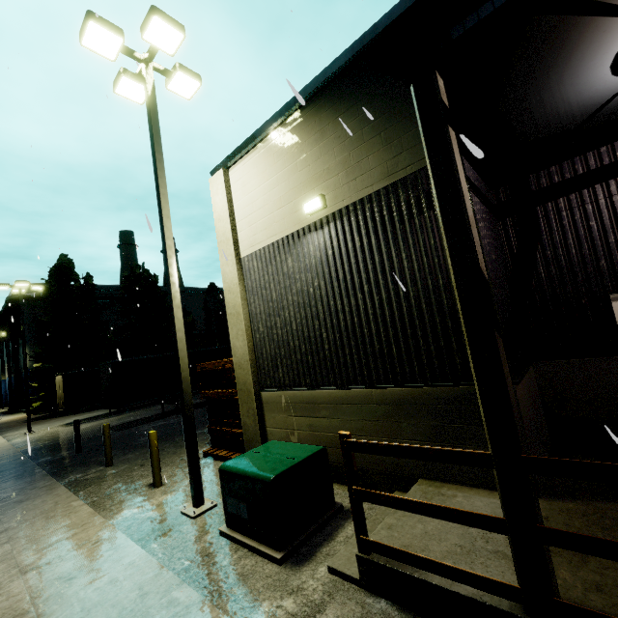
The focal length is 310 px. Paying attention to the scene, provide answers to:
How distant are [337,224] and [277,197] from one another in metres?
1.93

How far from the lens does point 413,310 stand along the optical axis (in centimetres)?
515

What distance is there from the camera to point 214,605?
3.71 m

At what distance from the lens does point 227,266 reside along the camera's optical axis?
8258mm

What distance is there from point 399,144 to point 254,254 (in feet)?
13.6

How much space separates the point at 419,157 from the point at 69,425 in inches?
1035

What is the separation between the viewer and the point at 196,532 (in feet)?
17.5

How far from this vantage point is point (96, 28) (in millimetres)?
6238

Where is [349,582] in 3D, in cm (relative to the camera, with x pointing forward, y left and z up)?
(371, -48, -329)

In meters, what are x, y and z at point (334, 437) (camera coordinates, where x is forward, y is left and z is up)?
(6.30, -0.52, -2.63)

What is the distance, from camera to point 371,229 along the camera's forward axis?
5629 millimetres

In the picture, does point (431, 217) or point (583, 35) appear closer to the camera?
point (583, 35)

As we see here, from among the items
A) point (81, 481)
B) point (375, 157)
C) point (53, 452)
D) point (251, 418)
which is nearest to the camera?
point (375, 157)

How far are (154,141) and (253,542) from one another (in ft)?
26.2

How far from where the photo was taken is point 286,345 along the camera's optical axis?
7.15 meters

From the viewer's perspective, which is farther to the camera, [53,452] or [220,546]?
[53,452]

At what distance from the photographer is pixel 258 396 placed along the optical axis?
774 centimetres

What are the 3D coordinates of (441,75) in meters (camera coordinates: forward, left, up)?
(3.04, -1.31, 2.29)

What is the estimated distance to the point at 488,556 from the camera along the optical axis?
10.7 ft

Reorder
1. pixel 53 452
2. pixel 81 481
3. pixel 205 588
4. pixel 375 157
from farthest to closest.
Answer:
pixel 53 452 → pixel 81 481 → pixel 375 157 → pixel 205 588

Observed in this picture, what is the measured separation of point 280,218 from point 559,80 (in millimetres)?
5105

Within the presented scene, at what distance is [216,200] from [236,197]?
65 centimetres

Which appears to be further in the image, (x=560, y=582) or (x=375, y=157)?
(x=375, y=157)
